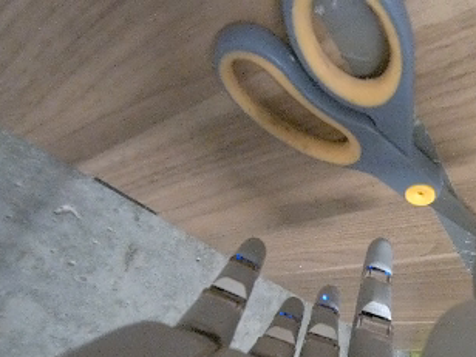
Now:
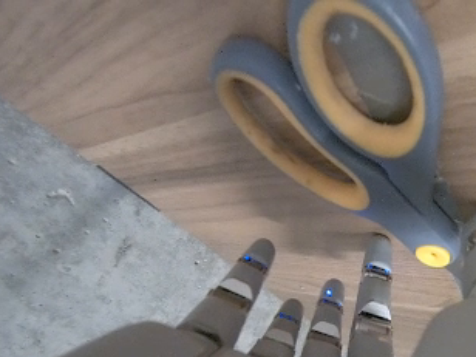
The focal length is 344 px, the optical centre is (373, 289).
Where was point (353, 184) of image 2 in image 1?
[345, 141]
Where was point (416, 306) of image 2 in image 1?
[408, 259]
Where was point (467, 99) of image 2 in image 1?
[432, 45]
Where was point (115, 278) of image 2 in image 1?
[127, 283]
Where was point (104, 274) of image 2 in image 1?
[117, 279]
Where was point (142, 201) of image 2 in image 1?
[140, 207]
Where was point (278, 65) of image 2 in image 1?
[274, 41]
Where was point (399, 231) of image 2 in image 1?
[389, 177]
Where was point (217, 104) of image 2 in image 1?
[217, 89]
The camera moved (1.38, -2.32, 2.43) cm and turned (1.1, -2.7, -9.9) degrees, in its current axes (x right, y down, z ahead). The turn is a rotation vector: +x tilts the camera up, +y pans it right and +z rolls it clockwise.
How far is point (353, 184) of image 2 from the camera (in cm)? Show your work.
In image 1: (345, 141)
Lens distortion: small, but non-square pixels can throw off triangulation
Estimated depth ≈ 15.0 cm
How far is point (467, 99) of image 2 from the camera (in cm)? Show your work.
In image 1: (432, 45)
Lens distortion: small, but non-square pixels can throw off triangulation
Estimated depth ≈ 10.6 cm
